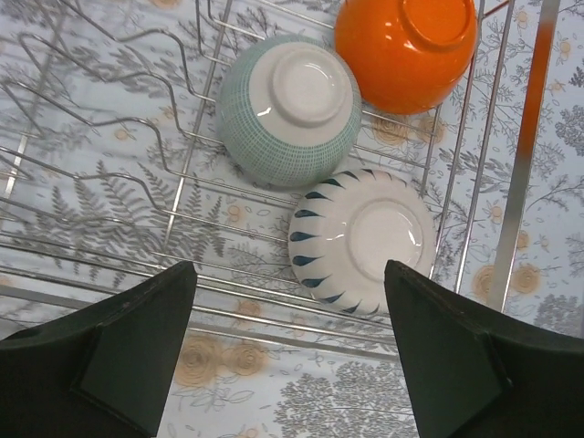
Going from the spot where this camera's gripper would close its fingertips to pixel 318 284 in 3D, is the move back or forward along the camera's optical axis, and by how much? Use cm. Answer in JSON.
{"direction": "forward", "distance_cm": 9.4}

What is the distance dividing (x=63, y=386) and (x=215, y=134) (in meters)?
0.25

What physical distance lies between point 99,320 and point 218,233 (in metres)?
0.21

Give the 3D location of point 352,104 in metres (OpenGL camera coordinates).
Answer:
(0.041, 0.080, -0.242)

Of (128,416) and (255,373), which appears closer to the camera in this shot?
(128,416)

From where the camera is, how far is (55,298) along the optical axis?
26.7 centimetres

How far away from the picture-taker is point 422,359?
0.11 m

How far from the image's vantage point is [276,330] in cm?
30.0

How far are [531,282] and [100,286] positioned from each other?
394 millimetres

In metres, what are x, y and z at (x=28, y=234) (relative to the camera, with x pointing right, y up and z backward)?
(-0.197, -0.009, -0.265)

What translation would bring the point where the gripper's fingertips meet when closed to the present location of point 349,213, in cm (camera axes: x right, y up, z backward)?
(3.9, 2.6, -8.6)

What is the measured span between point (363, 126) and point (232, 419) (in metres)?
0.27

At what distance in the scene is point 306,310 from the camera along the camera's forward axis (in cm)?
30.6

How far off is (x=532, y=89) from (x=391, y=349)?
0.754 ft

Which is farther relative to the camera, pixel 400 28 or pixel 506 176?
pixel 506 176

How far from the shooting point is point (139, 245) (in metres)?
0.28

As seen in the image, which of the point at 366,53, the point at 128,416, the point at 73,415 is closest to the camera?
the point at 73,415

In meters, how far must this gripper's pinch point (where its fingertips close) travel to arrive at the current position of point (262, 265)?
0.15

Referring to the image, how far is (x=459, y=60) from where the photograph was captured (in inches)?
10.30

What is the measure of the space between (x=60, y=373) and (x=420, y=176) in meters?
0.32

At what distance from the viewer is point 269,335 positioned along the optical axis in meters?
0.30

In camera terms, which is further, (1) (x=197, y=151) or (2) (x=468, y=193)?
(2) (x=468, y=193)

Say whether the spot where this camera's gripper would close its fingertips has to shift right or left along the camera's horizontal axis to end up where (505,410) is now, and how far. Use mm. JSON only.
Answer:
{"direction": "right", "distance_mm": 41}

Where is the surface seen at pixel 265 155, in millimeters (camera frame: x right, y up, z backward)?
(-18, 46, -243)

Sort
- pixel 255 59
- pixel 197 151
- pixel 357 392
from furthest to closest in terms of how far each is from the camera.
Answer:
pixel 357 392 > pixel 197 151 > pixel 255 59

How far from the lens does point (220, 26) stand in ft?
0.98

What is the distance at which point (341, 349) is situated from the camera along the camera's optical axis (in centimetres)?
31.1
